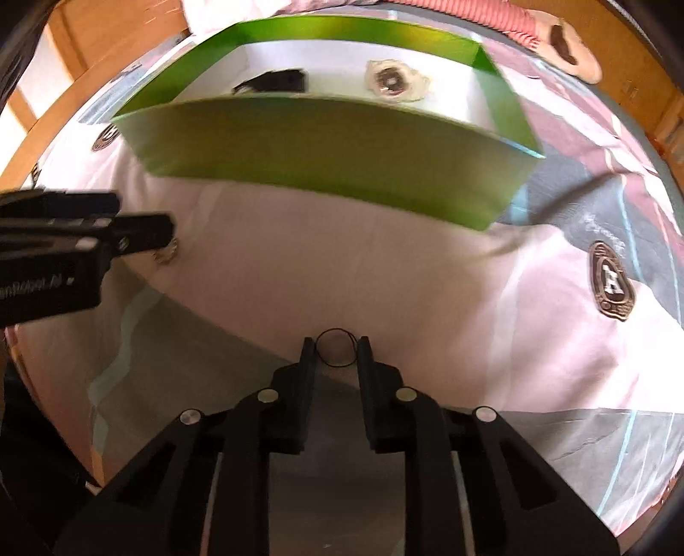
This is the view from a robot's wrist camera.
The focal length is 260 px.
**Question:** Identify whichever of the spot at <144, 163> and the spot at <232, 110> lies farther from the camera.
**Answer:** The spot at <144, 163> is the farther one.

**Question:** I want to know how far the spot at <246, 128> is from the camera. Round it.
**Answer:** Somewhere near 12 centimeters.

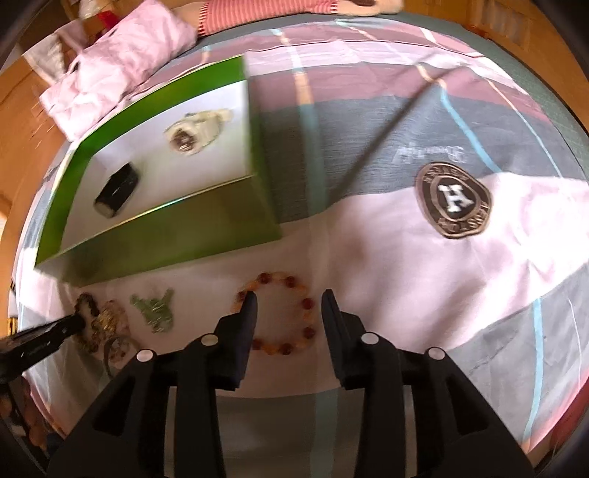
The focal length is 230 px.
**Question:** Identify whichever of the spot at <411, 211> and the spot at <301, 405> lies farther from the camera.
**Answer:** The spot at <411, 211> is the farther one.

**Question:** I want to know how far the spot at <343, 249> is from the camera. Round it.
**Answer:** Somewhere near 16 centimeters.

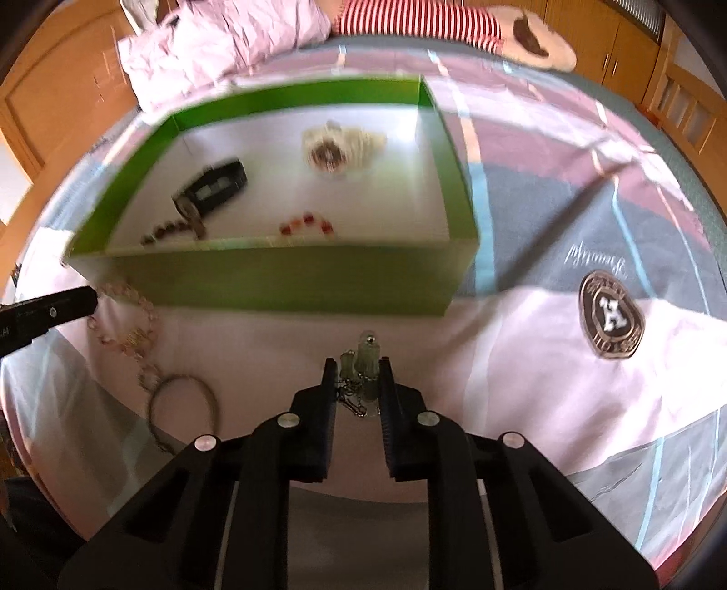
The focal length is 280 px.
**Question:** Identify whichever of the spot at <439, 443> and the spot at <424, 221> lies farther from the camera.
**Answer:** The spot at <424, 221> is the farther one.

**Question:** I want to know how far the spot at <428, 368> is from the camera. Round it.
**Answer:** Somewhere near 16 centimeters.

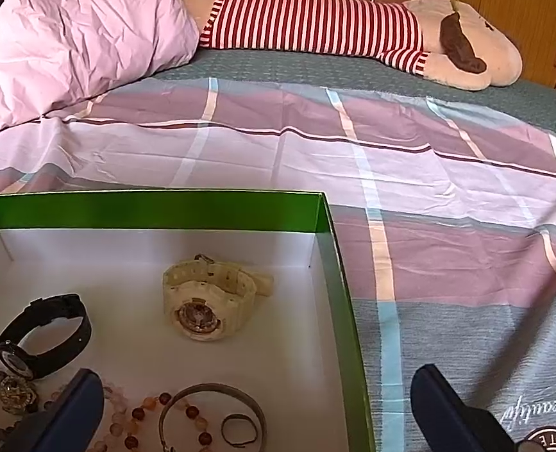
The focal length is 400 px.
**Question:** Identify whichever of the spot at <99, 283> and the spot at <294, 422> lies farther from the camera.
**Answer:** The spot at <99, 283> is the farther one.

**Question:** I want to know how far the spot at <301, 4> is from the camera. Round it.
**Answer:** Somewhere near 88 centimeters.

